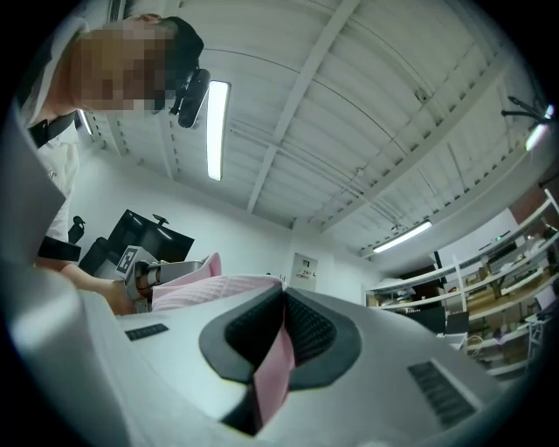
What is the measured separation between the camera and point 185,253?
1.25 m

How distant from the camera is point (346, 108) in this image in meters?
0.99

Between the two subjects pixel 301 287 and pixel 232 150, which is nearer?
pixel 232 150

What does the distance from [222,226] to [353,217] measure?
2.33 m

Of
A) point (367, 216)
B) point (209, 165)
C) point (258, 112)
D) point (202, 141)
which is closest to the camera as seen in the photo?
point (258, 112)

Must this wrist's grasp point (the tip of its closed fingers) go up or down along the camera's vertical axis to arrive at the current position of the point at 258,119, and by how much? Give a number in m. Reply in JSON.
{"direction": "up", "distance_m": 1.221}

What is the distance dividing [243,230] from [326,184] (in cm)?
153.2

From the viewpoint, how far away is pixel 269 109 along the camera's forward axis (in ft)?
3.78

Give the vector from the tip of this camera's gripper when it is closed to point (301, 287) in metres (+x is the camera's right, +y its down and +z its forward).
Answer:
(0.321, 0.961, 1.806)

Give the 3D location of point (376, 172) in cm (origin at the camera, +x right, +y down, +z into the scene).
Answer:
(126.1, -66.3, 146.0)

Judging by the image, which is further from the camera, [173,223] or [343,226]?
[343,226]

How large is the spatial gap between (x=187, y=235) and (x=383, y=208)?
3.23 meters

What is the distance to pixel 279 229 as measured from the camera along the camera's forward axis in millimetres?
2514

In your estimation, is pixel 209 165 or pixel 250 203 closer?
pixel 209 165

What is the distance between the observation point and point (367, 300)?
7.697ft

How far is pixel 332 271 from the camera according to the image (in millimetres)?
2286

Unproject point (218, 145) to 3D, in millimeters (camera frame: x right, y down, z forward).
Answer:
(-651, -801, 1178)

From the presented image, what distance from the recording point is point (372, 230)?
2.44 m

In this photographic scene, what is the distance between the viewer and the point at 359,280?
8.721 ft

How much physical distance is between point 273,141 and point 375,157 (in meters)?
1.23

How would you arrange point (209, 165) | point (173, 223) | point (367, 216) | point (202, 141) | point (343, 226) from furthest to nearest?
point (343, 226), point (367, 216), point (173, 223), point (202, 141), point (209, 165)

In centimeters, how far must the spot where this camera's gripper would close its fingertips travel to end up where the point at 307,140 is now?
164.5

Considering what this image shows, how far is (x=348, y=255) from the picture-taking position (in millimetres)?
2894

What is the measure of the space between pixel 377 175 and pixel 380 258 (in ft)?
8.31

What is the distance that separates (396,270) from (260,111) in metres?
4.67

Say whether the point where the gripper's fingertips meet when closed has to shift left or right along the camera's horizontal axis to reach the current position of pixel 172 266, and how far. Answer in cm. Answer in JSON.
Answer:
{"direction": "left", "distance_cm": 15.4}

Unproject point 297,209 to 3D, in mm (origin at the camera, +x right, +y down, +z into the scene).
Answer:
(291, -246, 2396)
